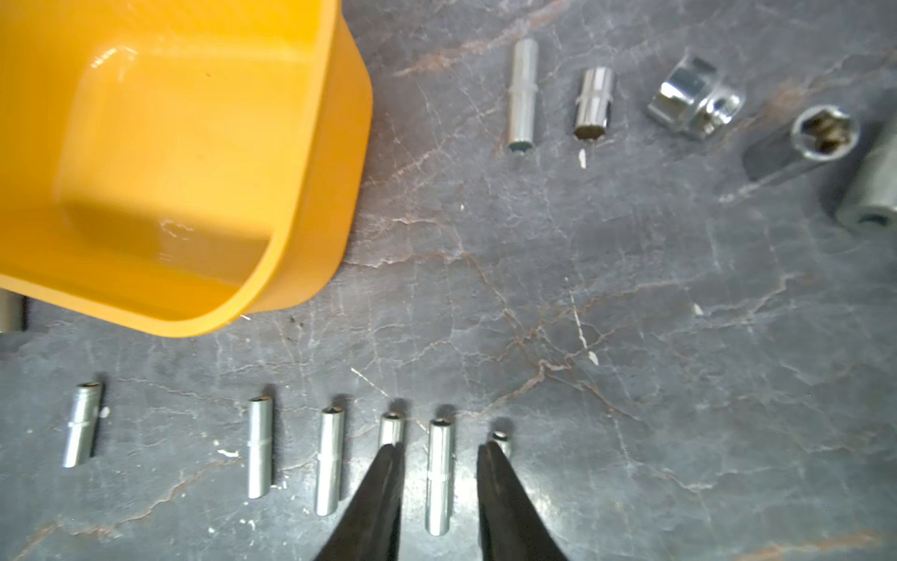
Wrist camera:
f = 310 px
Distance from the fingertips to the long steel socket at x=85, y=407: 24.5 cm.
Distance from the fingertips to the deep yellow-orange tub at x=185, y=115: 24.5 cm.
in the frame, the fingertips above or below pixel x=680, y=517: Above.
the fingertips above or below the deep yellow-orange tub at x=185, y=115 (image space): Below.
